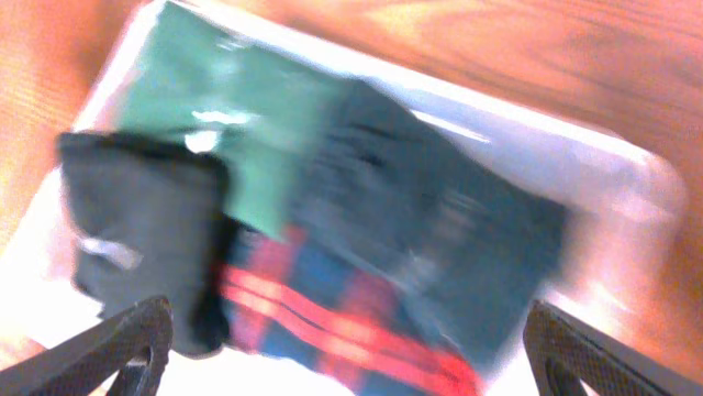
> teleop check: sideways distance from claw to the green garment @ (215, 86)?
Left: 9.4 cm.
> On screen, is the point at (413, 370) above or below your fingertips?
Below.
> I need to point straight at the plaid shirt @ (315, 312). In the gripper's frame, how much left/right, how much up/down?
Left: 2.4 cm and down: 10.7 cm.
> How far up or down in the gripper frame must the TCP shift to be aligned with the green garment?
Up: 3.8 cm.
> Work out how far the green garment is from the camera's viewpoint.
24.9 cm.
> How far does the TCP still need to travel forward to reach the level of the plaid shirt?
12.2 cm.
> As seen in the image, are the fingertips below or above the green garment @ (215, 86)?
Below.
